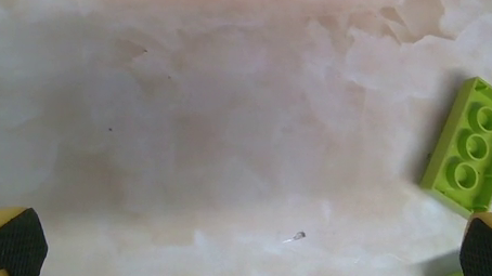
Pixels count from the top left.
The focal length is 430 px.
Would the lime green lego at pixel (463, 174) get closer to the centre if the camera's view shifted left? Answer: no
Sliding the lime green lego at pixel (463, 174) straight sideways out of the frame, which way is the shorter trip, right or left? Answer: right
